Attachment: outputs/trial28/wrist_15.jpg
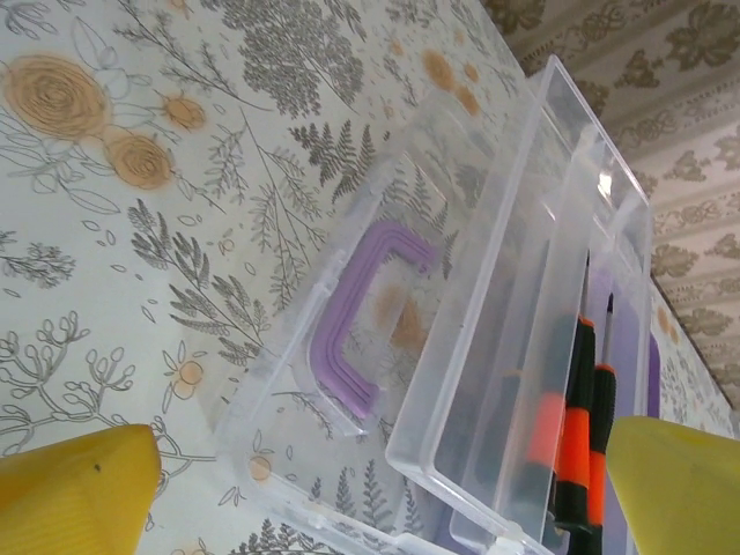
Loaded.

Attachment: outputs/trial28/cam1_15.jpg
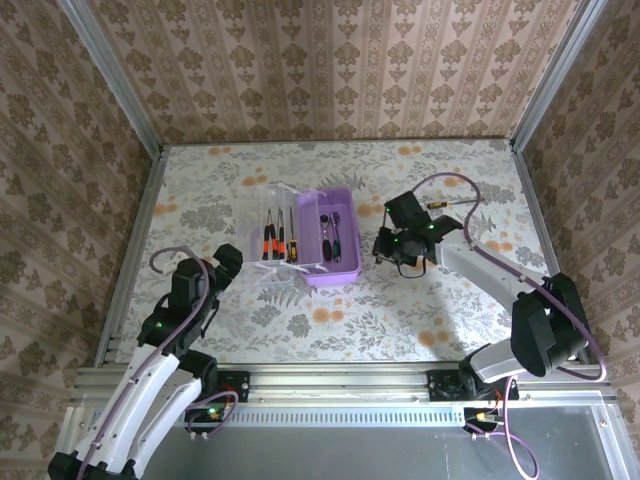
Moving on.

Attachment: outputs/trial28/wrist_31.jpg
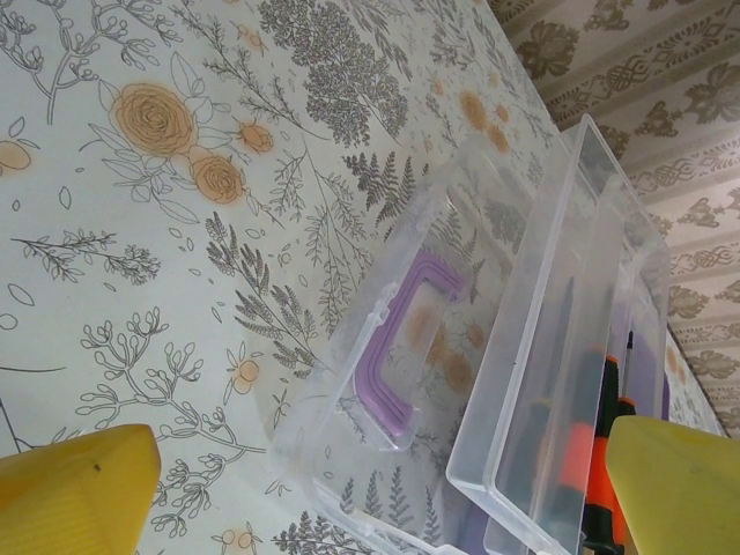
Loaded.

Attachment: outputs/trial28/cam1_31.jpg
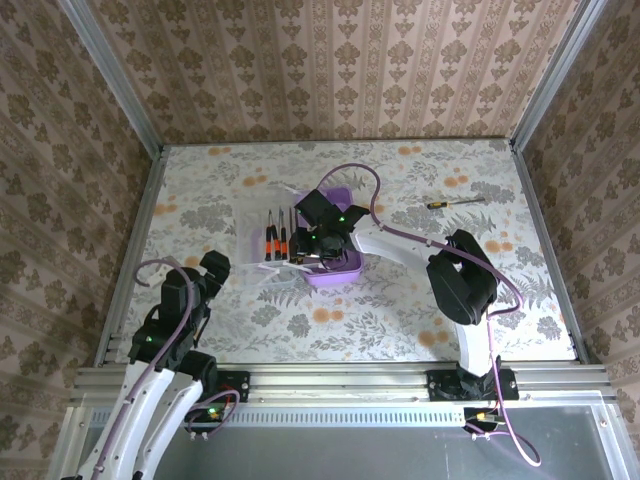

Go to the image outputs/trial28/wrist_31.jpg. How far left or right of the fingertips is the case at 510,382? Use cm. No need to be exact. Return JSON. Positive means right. {"right_cm": 5}
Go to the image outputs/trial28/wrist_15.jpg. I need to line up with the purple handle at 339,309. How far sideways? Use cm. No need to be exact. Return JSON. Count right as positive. {"right_cm": -2}
